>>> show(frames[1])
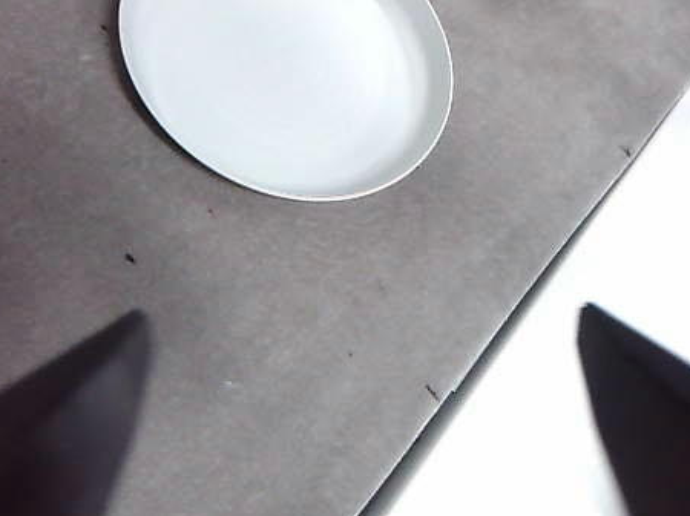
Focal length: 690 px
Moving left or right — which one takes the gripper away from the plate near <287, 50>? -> right
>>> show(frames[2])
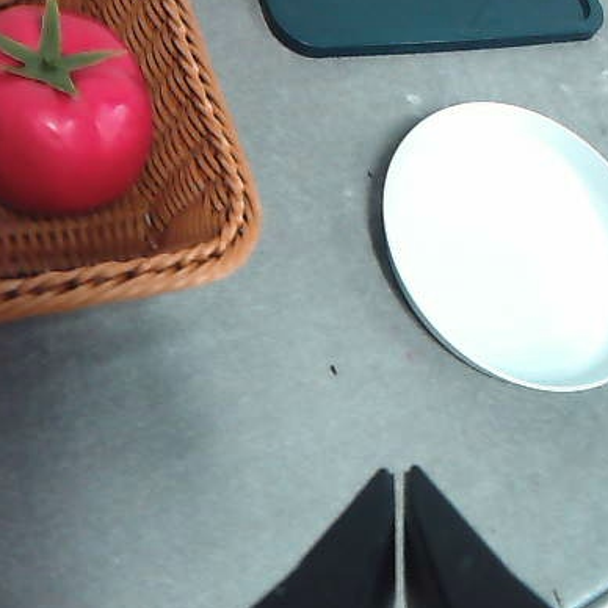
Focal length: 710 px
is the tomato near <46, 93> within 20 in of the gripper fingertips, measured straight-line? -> yes
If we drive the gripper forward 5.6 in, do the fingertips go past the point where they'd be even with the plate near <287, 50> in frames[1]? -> no
